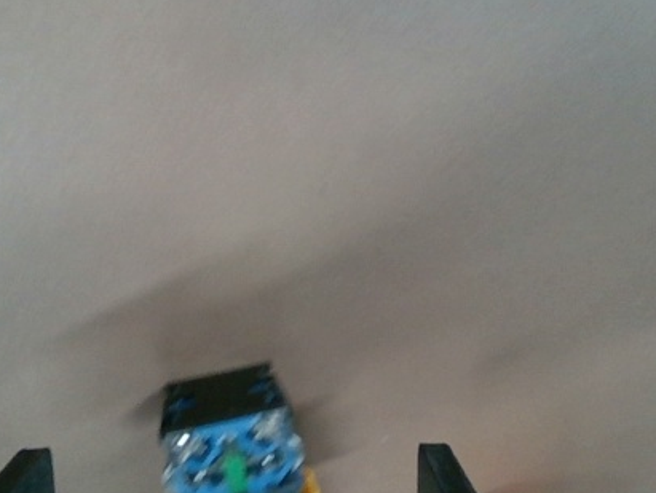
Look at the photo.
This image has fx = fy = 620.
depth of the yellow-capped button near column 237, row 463 16.1 cm
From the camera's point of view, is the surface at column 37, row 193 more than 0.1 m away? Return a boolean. true
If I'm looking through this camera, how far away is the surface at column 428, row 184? 18.3 cm
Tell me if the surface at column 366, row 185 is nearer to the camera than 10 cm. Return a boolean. false
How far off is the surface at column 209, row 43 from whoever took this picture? 15.8 cm
